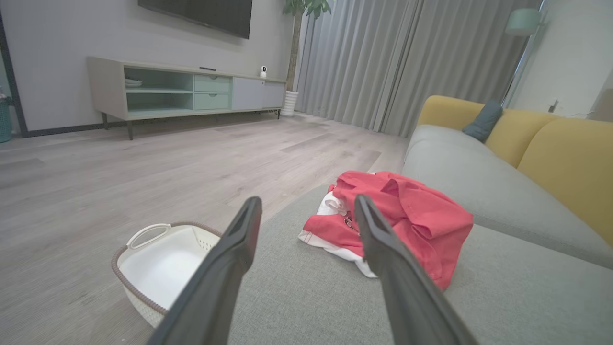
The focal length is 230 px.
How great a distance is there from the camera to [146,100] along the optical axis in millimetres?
1747

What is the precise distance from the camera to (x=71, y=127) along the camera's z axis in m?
1.532

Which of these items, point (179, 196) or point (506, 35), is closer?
point (179, 196)

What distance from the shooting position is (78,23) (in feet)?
4.483

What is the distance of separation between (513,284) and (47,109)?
7.491 feet

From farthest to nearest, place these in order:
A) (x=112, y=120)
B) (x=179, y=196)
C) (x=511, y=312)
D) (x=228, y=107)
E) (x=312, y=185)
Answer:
1. (x=228, y=107)
2. (x=112, y=120)
3. (x=312, y=185)
4. (x=179, y=196)
5. (x=511, y=312)

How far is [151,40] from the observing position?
70.47 inches

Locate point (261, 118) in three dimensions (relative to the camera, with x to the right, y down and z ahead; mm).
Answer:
(-593, -860, 3105)

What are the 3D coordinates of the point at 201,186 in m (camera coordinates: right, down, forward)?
(-0.539, 0.019, 1.197)

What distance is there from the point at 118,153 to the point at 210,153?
0.531 m

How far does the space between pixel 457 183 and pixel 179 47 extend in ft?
7.776

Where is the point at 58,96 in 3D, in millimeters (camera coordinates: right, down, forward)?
(-1593, -555, 1413)

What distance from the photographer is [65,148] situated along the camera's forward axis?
130.6 centimetres

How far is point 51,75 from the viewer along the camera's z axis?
4.415ft

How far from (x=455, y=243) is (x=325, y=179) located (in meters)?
1.222

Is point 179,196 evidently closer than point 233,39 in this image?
Yes

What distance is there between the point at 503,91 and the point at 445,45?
96.0cm

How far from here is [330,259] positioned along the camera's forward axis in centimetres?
32.2

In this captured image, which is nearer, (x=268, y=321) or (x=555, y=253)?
(x=268, y=321)

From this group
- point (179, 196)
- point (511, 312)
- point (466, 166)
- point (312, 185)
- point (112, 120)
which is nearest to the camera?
point (511, 312)

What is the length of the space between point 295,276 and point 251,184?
1.062 metres

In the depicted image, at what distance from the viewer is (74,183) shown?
1.021 m

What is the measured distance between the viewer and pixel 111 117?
1.718 meters
